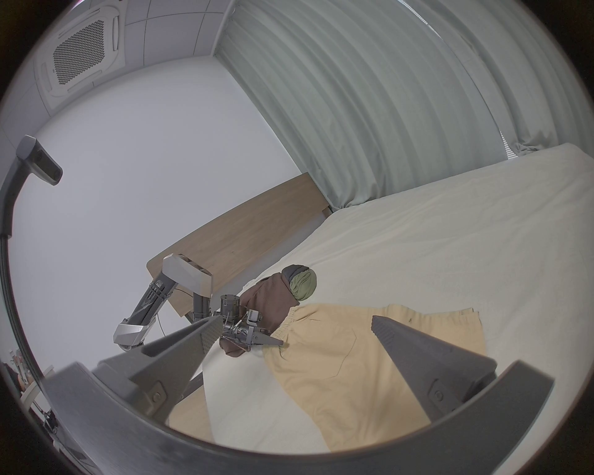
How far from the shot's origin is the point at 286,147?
4.701ft

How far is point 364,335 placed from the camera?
0.877ft

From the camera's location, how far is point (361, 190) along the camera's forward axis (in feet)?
4.059

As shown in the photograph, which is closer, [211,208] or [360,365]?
[360,365]

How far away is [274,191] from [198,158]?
65.0 centimetres

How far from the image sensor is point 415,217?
579 millimetres

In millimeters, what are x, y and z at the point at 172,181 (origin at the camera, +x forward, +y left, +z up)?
(902, 855, 386)

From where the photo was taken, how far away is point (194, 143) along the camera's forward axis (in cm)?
100.5

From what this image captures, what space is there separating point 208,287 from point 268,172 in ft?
3.819

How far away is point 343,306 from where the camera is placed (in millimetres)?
348

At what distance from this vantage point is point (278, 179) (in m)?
1.373

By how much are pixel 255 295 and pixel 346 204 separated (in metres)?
1.145

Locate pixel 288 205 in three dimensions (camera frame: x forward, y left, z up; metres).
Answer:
(1.309, 0.067, 0.266)

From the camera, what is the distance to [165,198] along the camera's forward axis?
0.867 m

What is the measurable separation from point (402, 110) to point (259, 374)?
138.7 cm

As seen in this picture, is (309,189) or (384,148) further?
(309,189)

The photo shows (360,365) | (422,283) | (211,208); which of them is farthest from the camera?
(211,208)

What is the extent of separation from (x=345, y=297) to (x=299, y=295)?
0.600 feet

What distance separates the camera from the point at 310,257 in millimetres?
846

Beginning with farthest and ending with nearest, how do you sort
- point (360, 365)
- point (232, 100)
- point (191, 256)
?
1. point (232, 100)
2. point (191, 256)
3. point (360, 365)

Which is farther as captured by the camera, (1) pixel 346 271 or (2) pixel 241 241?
(2) pixel 241 241

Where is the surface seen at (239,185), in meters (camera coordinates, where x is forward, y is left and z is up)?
(1.171, 0.442, 0.405)

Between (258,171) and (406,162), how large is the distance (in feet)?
3.726
